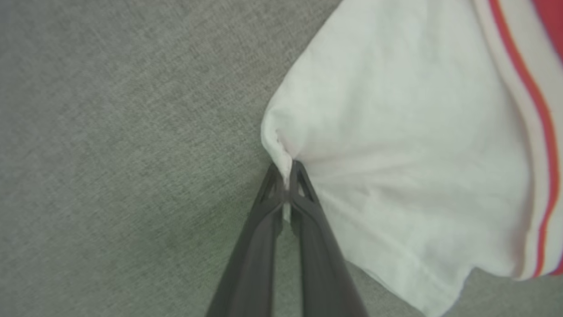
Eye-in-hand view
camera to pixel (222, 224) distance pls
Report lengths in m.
Somewhere near 0.099 m.

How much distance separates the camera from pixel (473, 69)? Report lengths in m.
0.090 m or so.

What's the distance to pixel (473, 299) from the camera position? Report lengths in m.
0.115 m or so.

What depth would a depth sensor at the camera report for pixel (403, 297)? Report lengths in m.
The depth is 0.114 m.

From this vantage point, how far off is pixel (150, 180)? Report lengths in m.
I'd say 0.094 m.

